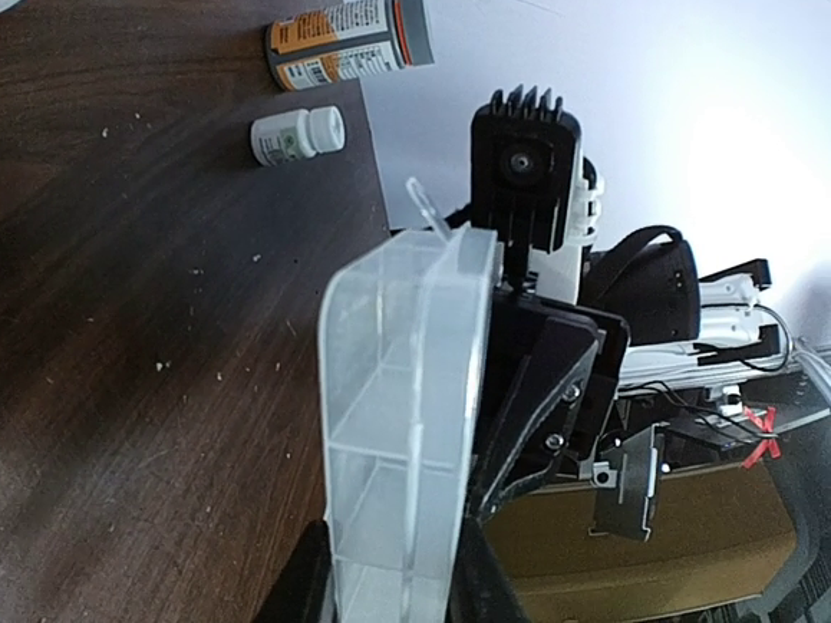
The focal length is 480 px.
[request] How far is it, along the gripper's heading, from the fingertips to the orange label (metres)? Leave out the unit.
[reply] 0.256
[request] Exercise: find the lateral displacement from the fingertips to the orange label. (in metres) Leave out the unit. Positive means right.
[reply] -0.054
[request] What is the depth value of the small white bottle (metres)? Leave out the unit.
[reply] 0.256
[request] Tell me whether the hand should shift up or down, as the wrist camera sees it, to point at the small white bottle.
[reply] up
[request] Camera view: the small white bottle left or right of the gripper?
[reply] left
